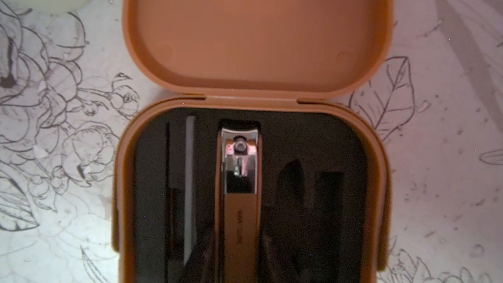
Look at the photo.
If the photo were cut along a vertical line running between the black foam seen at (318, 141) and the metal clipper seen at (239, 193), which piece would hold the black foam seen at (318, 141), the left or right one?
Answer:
right
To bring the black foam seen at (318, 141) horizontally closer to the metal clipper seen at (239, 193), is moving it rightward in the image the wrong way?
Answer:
yes
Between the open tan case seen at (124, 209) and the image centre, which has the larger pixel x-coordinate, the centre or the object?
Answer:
the centre
